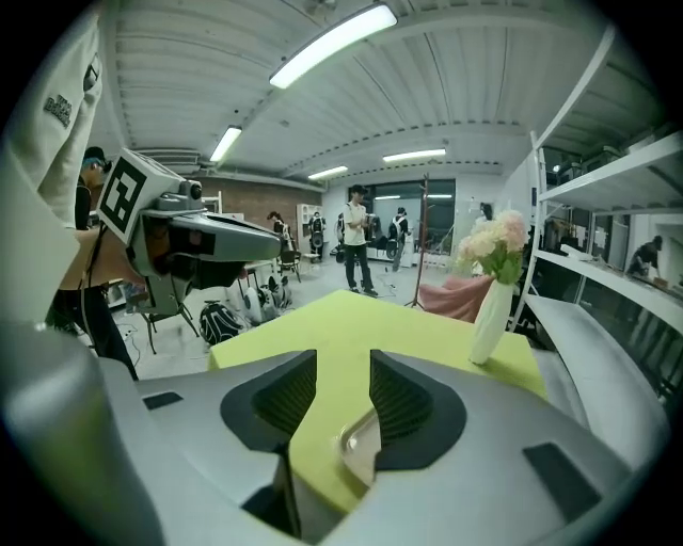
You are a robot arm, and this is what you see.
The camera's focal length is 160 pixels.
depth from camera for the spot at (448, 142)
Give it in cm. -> 226.2
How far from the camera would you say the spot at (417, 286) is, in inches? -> 72.8
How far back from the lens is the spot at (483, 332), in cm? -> 28.5
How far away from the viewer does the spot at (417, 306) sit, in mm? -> 2063
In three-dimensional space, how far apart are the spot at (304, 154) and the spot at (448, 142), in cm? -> 309.4
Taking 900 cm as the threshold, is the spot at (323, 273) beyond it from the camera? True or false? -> False
